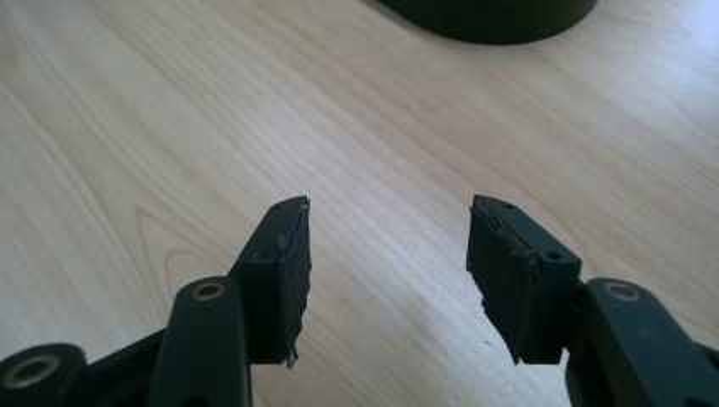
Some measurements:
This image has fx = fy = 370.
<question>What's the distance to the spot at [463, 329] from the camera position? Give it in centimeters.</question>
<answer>Approx. 15.0cm.</answer>
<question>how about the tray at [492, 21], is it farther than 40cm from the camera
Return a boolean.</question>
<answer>False</answer>
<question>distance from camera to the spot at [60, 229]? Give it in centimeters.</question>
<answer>Approx. 17.5cm.</answer>
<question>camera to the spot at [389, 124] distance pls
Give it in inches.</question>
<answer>Approx. 7.5in.</answer>
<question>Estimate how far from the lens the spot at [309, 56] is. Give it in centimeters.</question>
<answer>Approx. 21.2cm.</answer>
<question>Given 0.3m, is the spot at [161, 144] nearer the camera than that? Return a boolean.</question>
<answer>True</answer>
